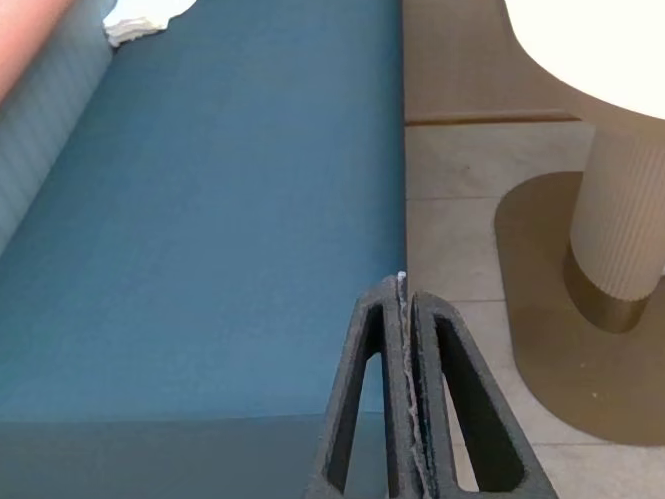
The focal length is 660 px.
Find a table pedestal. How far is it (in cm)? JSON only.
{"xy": [622, 347], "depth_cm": 114.0}
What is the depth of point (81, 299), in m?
0.725
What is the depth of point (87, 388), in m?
0.647
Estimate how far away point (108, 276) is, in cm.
74.6
